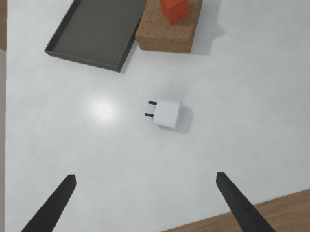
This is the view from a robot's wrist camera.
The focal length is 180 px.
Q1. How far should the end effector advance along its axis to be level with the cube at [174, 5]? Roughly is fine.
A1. Close to 18 cm.

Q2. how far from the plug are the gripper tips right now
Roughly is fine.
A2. approx 14 cm

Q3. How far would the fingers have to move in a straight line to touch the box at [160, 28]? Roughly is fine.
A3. The fingertips are 23 cm from the box at [160, 28].

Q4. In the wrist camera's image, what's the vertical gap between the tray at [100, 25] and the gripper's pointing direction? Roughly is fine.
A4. About 14 cm up.

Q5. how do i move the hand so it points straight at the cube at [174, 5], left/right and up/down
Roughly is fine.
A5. Roughly 4 cm right and 14 cm up.

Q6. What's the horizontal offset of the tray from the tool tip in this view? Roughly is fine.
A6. My estimate is 9 cm left.

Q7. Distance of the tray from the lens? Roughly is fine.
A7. Close to 35 cm.

